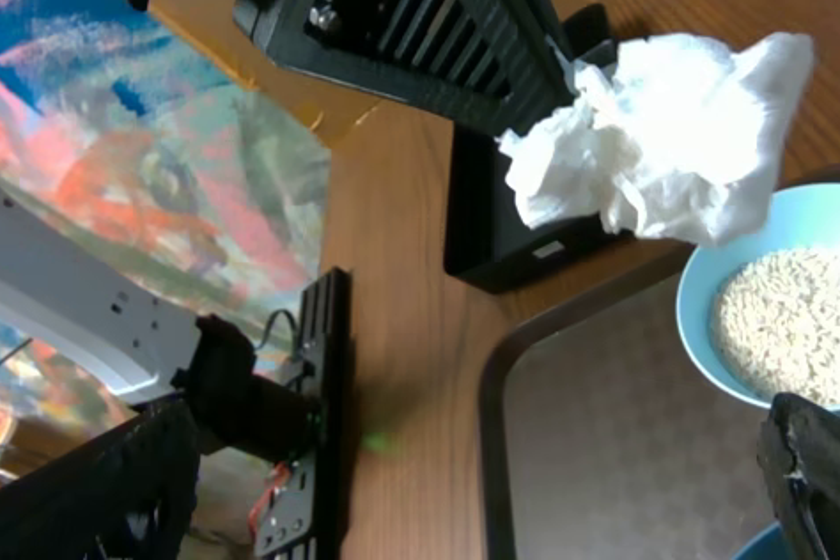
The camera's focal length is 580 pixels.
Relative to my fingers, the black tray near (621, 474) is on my right.
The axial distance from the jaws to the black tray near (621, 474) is 6.7 inches.
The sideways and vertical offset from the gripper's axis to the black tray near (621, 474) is 3.4 inches right and 7.3 inches down.
